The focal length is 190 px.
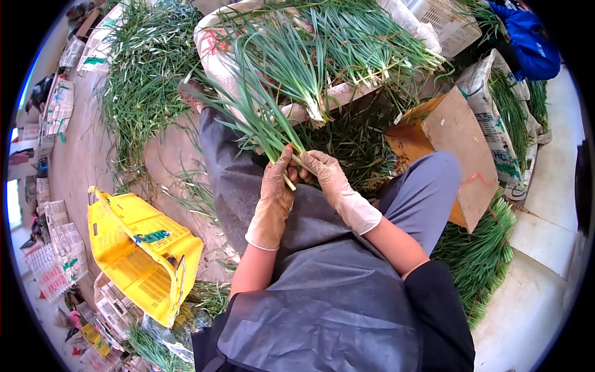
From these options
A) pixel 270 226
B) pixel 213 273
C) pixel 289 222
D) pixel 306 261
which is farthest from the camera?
pixel 213 273

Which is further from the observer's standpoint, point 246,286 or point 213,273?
point 213,273

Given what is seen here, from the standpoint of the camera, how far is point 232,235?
44.5cm

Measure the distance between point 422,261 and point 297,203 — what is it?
12.70 inches

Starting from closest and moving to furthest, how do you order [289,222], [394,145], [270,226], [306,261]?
[306,261] → [270,226] → [289,222] → [394,145]

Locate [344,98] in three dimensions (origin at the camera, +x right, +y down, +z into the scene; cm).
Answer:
(11.0, -22.3, 42.3)

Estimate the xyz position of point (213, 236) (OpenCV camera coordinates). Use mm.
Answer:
(-434, 241, 868)

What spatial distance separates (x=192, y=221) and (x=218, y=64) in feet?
2.493

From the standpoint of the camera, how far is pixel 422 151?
571mm

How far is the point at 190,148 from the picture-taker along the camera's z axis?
0.804 metres

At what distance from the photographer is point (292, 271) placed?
1.078ft

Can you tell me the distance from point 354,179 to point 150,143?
41.53 inches

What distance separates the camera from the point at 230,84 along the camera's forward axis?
396mm

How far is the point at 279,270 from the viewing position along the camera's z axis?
1.323 feet

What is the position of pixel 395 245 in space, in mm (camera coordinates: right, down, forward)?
(186, 110, 323)

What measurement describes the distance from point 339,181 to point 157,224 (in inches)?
33.67

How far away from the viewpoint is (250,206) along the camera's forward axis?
0.421 m

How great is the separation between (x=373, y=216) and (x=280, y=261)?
223 millimetres

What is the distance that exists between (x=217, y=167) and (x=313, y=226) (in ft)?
0.876

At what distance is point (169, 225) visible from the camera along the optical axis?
763 mm

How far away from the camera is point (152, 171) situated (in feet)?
2.675

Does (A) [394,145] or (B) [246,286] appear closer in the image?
(B) [246,286]

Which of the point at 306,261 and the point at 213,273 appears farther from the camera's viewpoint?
the point at 213,273
